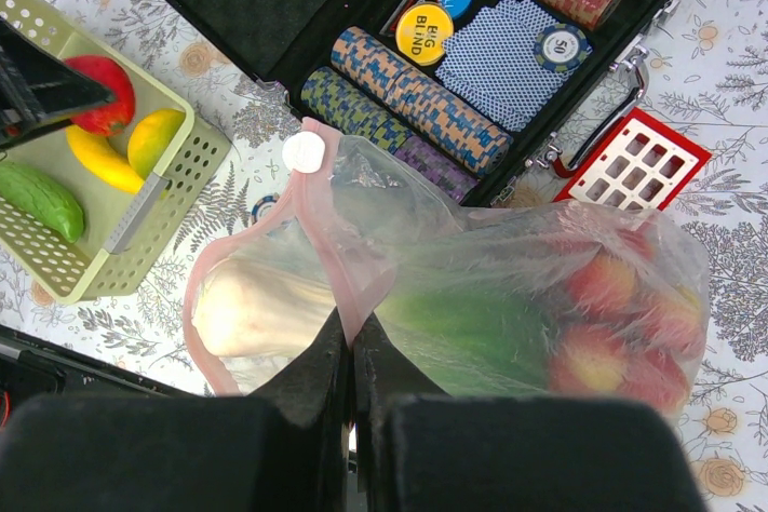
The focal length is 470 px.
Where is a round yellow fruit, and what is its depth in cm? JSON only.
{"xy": [155, 129], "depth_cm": 41.2}
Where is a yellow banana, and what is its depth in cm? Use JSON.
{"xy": [100, 160], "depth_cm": 47.1}
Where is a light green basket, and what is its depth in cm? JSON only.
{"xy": [94, 268], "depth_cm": 40.2}
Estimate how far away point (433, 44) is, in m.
0.406
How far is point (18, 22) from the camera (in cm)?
50.1
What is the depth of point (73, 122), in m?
0.420
